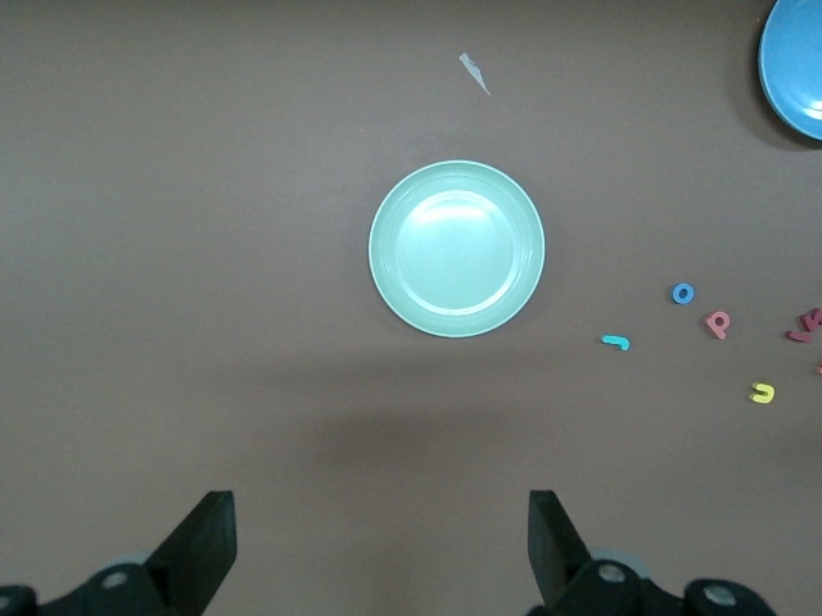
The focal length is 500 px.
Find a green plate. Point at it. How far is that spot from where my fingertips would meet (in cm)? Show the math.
Where the fingertips would meet: at (383, 501), depth: about 16.4 cm
Green plate: at (457, 240), depth: about 57.5 cm
Ahead = object depth - fingertip depth = 57.5 - 16.4 = 41.1 cm
Right of the fingertips: about 6.0 cm
Down from the fingertips: about -14.7 cm
Total distance = sqrt(ahead^2 + right^2 + down^2) = sqrt(41.1^2 + 6.0^2 + (-14.7)^2) = 44.1 cm
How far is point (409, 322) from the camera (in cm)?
56.9
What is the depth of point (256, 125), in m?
0.559
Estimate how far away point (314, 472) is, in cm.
61.1
